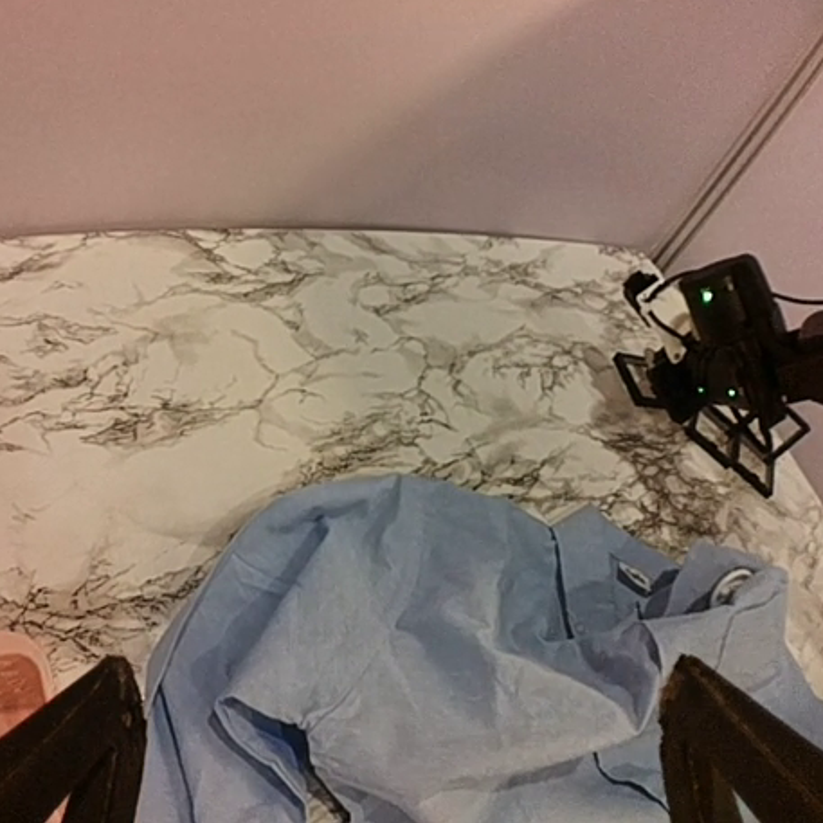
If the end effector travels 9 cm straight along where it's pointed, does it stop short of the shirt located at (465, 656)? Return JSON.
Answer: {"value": true}
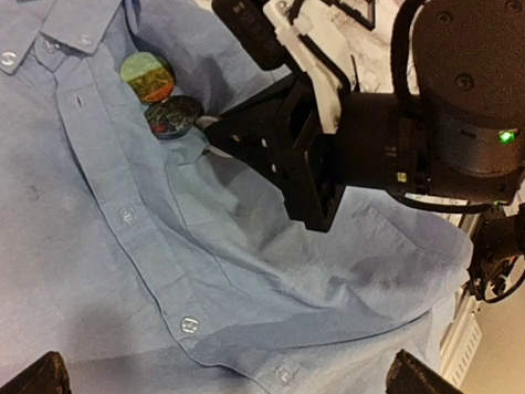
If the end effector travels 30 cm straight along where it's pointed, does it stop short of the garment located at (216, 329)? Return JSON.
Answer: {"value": false}
